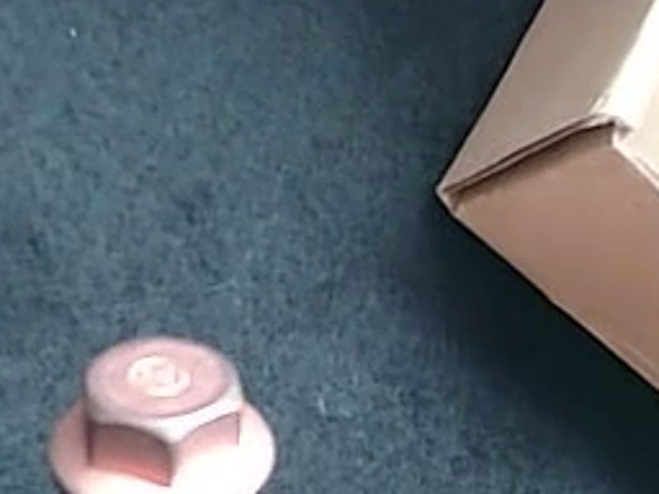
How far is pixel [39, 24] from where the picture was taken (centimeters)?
16.5
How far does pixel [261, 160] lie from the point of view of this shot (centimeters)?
17.7
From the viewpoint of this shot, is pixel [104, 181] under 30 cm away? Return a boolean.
True
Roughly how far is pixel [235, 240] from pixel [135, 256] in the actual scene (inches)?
0.6
